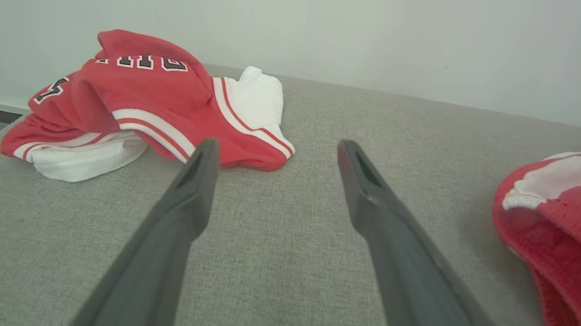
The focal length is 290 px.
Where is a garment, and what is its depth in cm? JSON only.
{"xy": [141, 98], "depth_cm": 22.0}
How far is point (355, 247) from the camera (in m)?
0.20
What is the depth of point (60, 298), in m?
0.16
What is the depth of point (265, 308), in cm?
16.7
